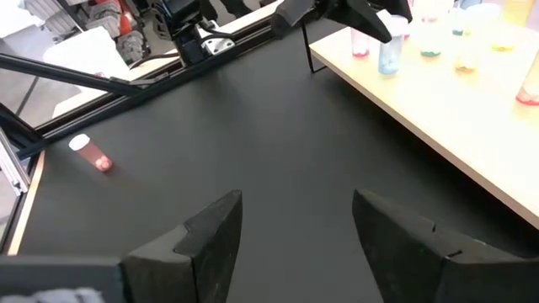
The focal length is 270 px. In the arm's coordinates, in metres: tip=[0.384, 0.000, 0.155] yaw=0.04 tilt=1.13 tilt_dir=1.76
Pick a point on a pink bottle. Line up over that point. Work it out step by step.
Pink bottle: pixel (88, 155)
Spot straight below the gripper: below the image
Error right in the image ~ -0.336 m
Error up in the image ~ 0.213 m
Image right, in the arm's axes = (cos(yaw), sin(yaw)) = (cos(0.04), sin(0.04)) = (0.999, 0.040)
Image up, in the arm's axes = (-sin(yaw), cos(yaw)) = (-0.040, 0.999)
Move = error right * image right + error up * image up = -0.336 * (0.999, 0.040) + 0.213 * (-0.040, 0.999) = (-0.344, 0.199) m
New position = tip + move = (0.384, 0.000) + (-0.344, 0.199) = (0.040, 0.199) m
Length of the move = sqrt((-0.344)**2 + 0.199**2) = 0.397 m
Lined up already (within 0.02 m)? 0.397 >= 0.02, so no
